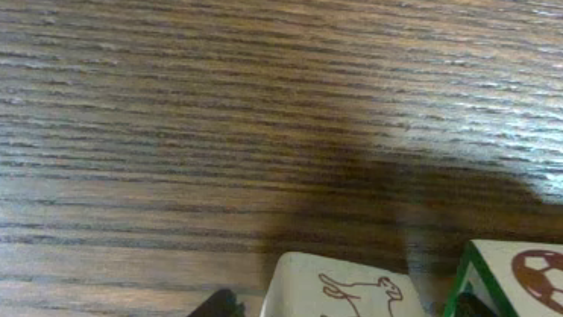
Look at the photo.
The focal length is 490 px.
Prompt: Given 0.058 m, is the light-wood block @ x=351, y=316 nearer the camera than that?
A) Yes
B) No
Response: B) No

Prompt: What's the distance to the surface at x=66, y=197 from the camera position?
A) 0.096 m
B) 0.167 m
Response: A) 0.096 m

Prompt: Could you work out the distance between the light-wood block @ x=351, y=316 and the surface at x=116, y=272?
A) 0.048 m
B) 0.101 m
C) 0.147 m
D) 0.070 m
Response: A) 0.048 m

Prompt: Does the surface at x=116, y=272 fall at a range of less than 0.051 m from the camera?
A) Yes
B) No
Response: B) No

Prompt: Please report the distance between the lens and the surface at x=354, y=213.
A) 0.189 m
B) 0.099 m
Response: B) 0.099 m

